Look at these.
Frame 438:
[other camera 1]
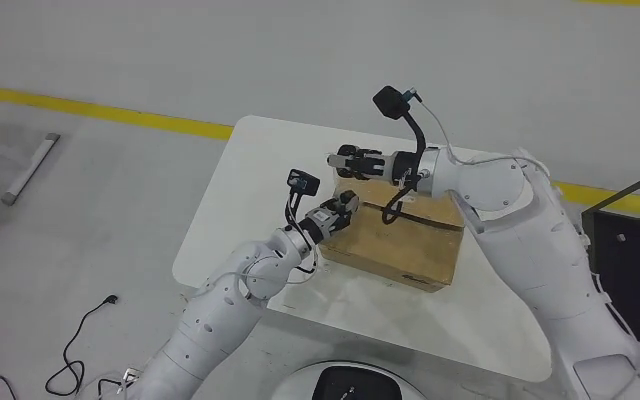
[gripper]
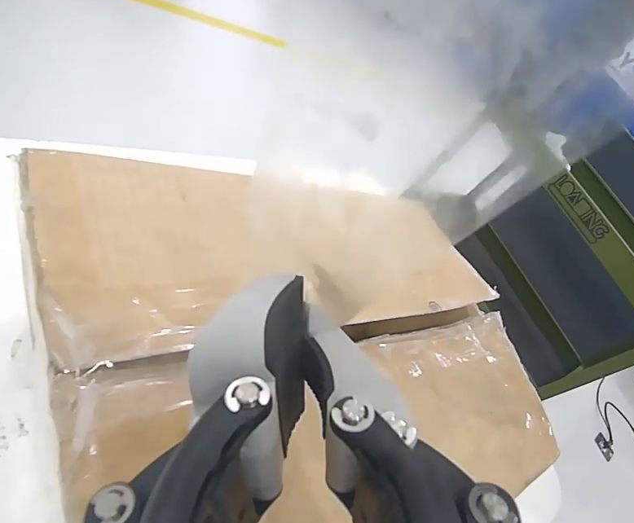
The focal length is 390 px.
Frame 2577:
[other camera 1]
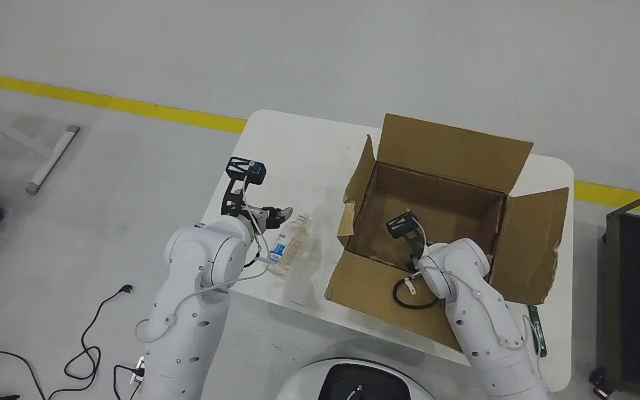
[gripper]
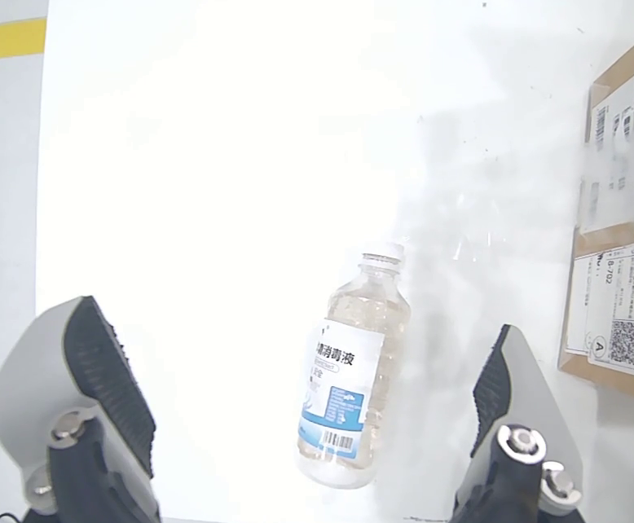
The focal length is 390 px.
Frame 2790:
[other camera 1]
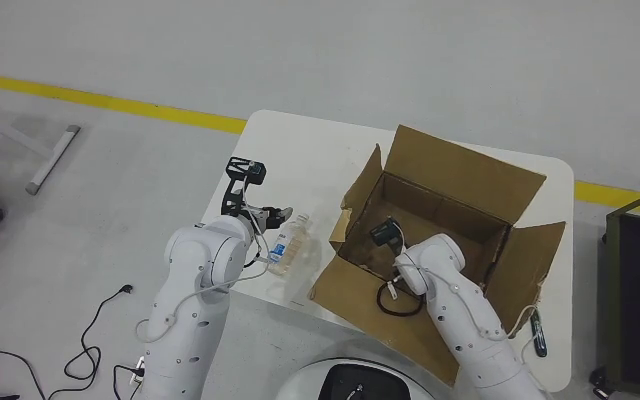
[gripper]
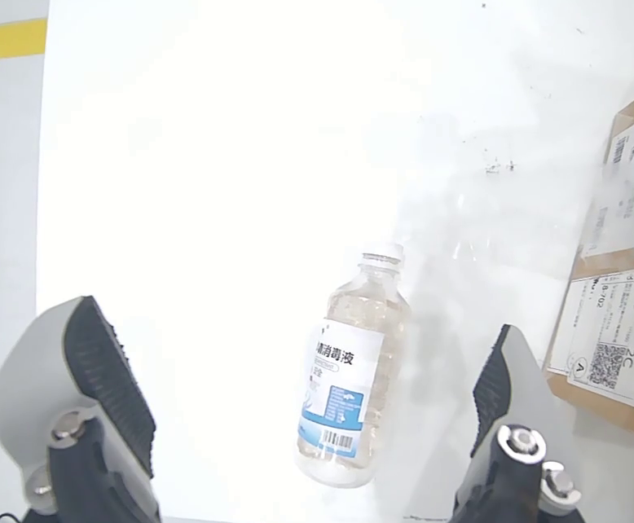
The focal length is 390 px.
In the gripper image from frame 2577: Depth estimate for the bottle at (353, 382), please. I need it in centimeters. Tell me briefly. Estimated at 25.9 centimeters.
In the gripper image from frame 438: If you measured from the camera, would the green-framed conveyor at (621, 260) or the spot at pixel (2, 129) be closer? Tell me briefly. I'd say the green-framed conveyor at (621, 260).
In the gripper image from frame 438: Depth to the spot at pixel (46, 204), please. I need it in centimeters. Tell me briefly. 17.5 centimeters.
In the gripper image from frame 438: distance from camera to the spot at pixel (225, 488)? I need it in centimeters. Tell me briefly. It's about 7.3 centimeters away.
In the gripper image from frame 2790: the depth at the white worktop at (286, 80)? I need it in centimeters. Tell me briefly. 36.0 centimeters.
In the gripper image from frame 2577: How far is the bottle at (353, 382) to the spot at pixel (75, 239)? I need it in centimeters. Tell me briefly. They're about 28.7 centimeters apart.
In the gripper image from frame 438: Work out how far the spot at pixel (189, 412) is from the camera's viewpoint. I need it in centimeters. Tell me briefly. It's about 15.1 centimeters away.
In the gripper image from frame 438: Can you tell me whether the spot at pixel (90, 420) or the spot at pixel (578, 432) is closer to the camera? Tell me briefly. Looks like the spot at pixel (90, 420).
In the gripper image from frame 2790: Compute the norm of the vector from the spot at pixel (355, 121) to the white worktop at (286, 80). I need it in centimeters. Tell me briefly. Straight line: 7.2 centimeters.
